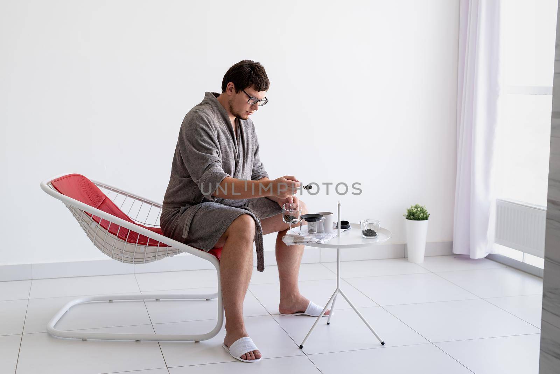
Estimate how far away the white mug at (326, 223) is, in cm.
228.9
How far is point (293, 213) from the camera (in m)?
2.322
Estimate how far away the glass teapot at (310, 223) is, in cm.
224.6
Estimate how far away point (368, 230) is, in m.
2.203
